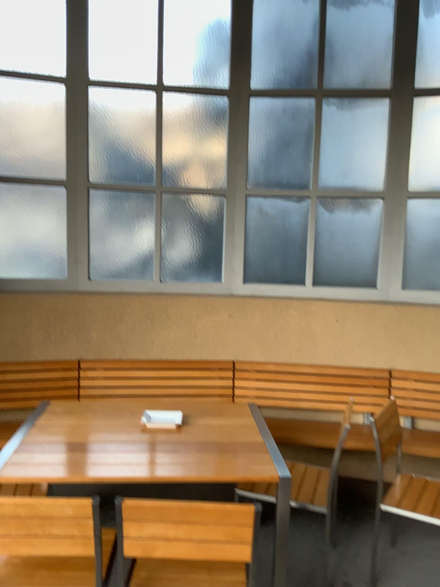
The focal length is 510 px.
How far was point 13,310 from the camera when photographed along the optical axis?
11.3 ft

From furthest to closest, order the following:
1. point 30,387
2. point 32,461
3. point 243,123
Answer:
point 243,123
point 30,387
point 32,461

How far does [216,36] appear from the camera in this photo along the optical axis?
3577 millimetres

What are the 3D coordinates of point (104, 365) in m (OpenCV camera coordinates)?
(-0.81, 0.50, 3.54)

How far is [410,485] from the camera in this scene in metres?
2.48

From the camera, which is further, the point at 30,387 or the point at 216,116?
the point at 216,116

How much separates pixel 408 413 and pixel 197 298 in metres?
1.66

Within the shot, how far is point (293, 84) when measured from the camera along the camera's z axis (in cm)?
362

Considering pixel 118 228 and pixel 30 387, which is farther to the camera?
pixel 118 228

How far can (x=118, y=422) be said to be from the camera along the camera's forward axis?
97.1 inches

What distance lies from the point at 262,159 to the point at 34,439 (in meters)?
2.48

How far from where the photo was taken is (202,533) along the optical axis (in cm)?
163

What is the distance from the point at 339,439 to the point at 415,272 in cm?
179

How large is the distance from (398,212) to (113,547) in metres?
2.85

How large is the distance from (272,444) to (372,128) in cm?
244

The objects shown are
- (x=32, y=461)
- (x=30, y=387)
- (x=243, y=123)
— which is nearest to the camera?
(x=32, y=461)

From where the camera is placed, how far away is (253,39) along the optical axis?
3.62 m

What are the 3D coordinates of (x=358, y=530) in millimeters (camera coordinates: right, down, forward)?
(797, 1367, 2926)

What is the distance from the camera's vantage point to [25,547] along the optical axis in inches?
64.4

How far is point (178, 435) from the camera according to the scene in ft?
7.65

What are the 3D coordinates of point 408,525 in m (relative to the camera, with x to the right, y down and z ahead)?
(1.11, 1.36, 2.98)

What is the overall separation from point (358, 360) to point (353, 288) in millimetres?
521
